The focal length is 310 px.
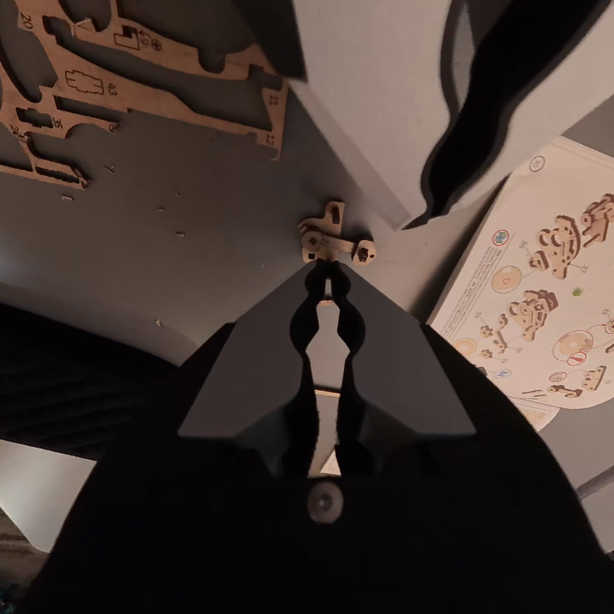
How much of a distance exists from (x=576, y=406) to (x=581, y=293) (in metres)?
0.101

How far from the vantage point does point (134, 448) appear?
0.067m

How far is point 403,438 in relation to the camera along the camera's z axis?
2.56 inches

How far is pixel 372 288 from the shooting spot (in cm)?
10.8

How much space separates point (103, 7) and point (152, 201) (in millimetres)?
67

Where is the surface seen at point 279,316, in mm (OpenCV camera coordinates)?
(-8, 2, 99)

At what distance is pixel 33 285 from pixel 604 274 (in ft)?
0.993

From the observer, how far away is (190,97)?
0.383 feet

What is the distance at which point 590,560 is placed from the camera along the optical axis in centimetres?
4.6

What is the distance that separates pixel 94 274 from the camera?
17.5 cm

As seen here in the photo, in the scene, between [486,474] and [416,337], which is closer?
[486,474]

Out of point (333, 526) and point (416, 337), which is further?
point (416, 337)

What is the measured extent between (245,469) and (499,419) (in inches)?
2.12

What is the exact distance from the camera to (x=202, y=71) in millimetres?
109

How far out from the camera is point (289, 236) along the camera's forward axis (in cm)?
15.2

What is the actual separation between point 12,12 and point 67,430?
0.238 meters

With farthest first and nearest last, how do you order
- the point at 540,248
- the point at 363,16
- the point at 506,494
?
the point at 540,248 → the point at 506,494 → the point at 363,16

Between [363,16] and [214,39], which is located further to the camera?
[214,39]

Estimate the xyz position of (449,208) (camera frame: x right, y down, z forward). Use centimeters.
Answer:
(3.6, -2.5, 7.3)

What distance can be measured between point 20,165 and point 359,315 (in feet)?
0.522

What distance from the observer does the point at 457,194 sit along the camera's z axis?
0.222 feet

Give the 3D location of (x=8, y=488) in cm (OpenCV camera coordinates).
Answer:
(-29.8, 18.1, 35.0)

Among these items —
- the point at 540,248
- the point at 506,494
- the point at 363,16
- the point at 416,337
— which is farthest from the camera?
the point at 540,248
